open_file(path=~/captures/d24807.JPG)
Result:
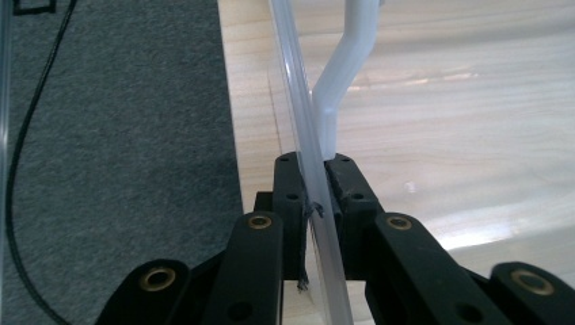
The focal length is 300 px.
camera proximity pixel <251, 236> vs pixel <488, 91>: pixel <251, 236>
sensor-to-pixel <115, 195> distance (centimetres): 74
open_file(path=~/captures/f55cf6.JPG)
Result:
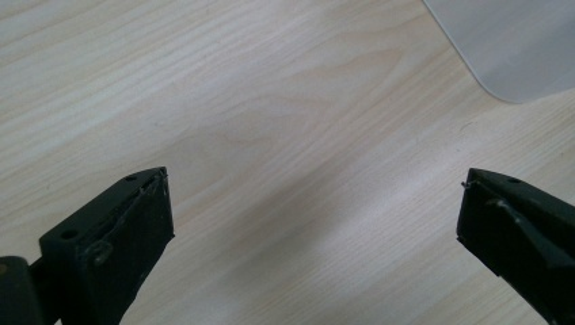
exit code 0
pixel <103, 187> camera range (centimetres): 16
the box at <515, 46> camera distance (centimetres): 18
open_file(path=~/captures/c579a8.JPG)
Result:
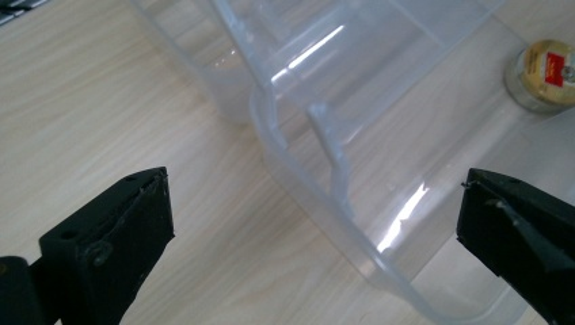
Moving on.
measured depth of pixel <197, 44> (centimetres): 29
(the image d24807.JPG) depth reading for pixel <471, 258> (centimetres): 18
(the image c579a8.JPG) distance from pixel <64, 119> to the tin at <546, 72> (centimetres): 45
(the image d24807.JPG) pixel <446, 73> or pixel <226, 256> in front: pixel <226, 256>
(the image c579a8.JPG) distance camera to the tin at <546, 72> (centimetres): 28
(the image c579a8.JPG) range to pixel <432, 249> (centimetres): 26
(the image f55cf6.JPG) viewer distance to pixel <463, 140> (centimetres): 17
